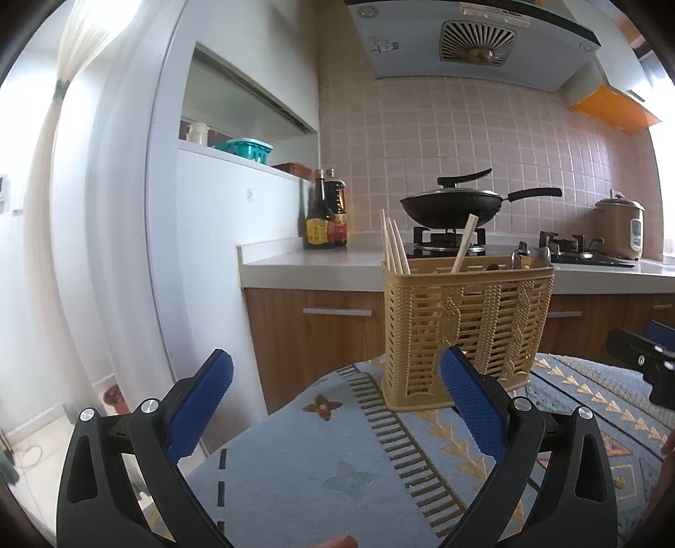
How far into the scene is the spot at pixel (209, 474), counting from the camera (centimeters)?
~15.5cm.
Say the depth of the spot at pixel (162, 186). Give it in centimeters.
~31.9cm.
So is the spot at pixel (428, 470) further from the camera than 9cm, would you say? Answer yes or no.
Yes.
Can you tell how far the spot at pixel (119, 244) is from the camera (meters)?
~0.260m.
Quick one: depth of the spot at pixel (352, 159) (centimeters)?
~100.6cm.
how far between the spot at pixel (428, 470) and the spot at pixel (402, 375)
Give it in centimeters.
~9.6cm.
